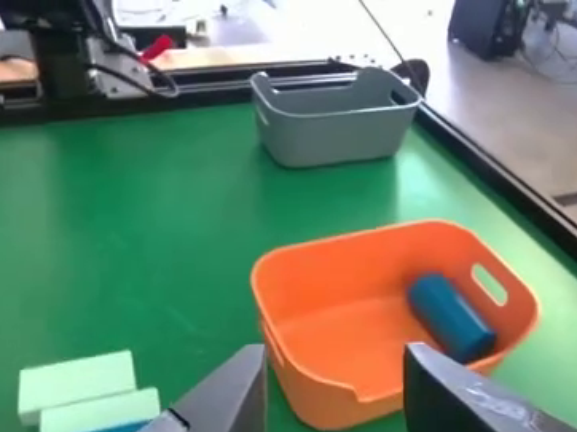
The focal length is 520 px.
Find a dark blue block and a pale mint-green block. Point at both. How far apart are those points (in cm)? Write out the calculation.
Dark blue block: pixel (453, 324), depth ≈ 31.6 cm
Pale mint-green block: pixel (93, 377), depth ≈ 28.8 cm
Gap in the image plane ≈ 21.1 cm
Depth gap = 31.6 − 28.8 = 2.8 cm
Total distance = √(gap in the image plane² + depth gap²) = √(21.1² + 2.8²) = 21.3 cm
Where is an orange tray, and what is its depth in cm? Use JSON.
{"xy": [329, 284], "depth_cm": 33.6}
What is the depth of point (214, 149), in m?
0.509
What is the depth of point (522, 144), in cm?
242.9
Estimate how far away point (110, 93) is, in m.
0.537
